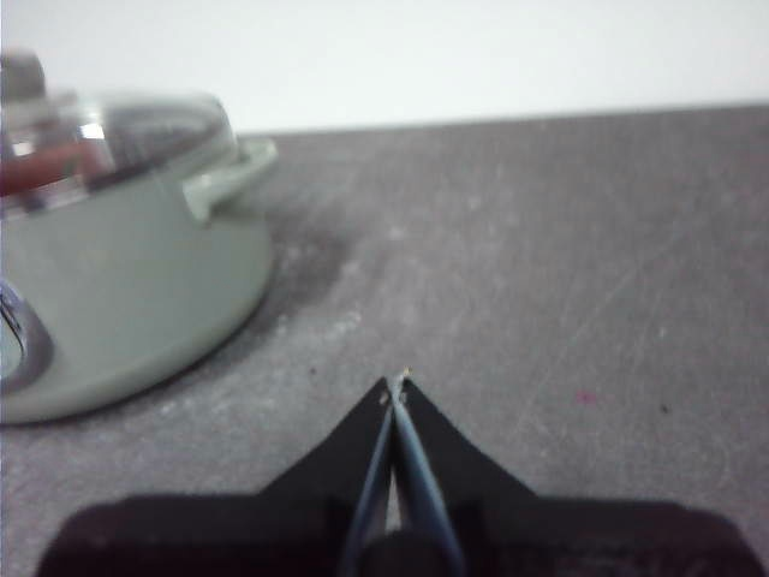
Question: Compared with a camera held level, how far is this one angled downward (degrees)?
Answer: 32 degrees

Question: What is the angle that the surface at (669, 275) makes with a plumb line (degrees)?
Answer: 90 degrees

